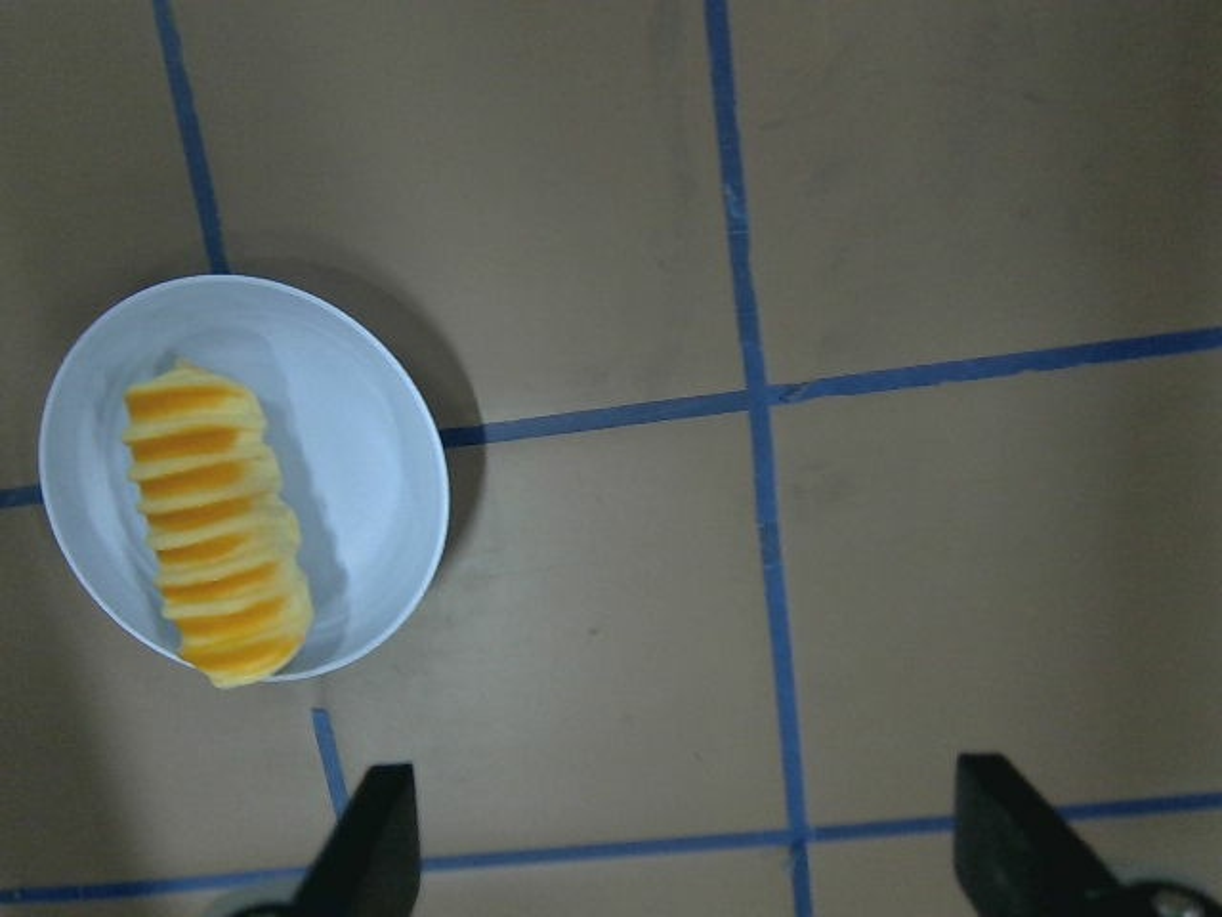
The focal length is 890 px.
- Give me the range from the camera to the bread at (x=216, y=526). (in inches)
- Roughly 16.0 in from the viewpoint.
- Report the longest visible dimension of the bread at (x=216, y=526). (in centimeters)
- About 15.3 cm.
